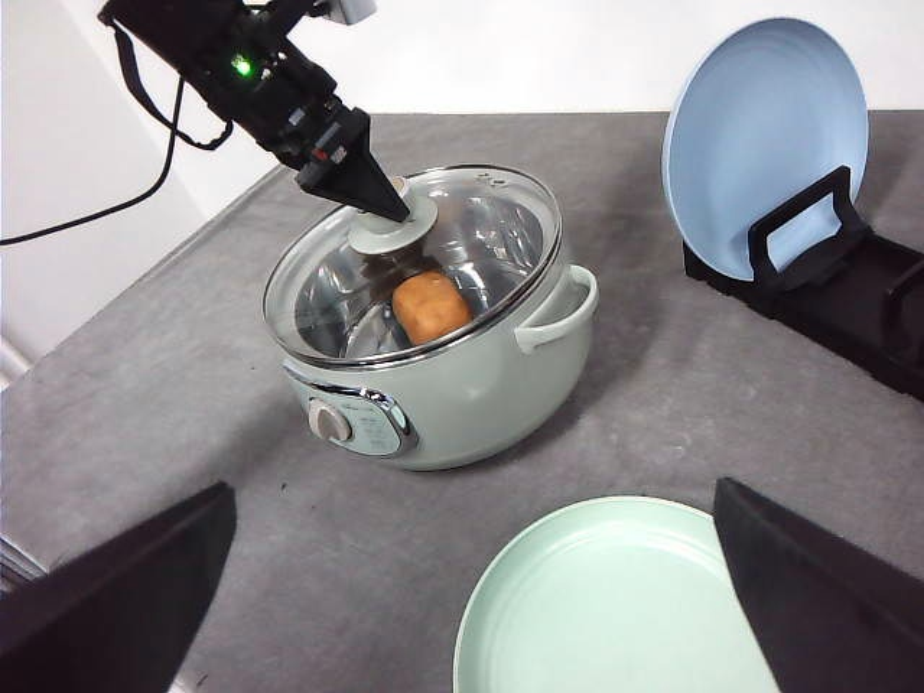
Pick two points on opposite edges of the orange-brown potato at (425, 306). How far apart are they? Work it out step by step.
Real size: about 5.4 cm
Edges: (399, 320), (456, 291)
Size in pixels = sqrt((456 - 399)^2 + (320 - 291)^2) = 64 px
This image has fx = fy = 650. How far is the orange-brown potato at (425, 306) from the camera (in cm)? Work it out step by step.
Distance from the camera = focal length * real size / size in pixels = 650 * 5.4 / 64 = 54.8 cm
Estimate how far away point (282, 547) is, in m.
0.51
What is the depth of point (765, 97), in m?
0.53
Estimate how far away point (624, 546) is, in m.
0.42
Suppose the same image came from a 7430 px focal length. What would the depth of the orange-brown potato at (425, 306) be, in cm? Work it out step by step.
Distance from the camera = focal length * real size / size in pixels = 7430 * 5.4 / 64 = 626.9 cm
